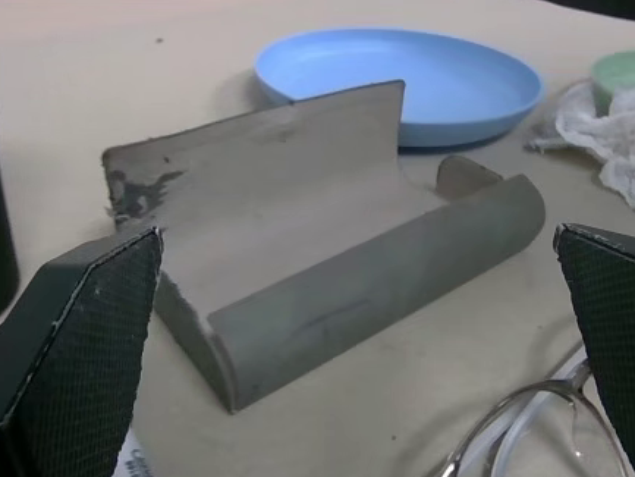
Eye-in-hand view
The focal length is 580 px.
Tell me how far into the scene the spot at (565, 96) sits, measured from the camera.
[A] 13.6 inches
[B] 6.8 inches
A

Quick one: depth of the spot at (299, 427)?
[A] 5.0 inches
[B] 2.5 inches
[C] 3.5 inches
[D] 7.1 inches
D

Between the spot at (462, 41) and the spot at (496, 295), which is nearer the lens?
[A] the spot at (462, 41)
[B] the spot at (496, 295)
B

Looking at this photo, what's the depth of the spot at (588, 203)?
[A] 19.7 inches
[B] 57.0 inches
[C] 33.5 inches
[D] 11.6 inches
D

